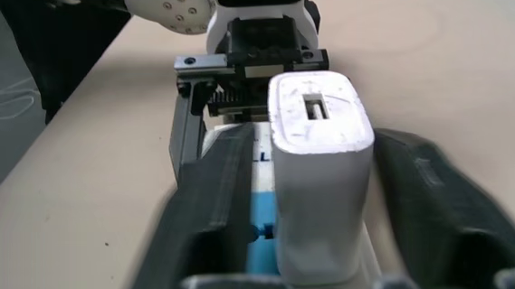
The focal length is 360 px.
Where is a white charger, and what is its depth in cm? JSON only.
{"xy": [322, 135], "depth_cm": 8.3}
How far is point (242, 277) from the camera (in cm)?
5.2
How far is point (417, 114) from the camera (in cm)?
22.5
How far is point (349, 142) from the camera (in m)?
0.081
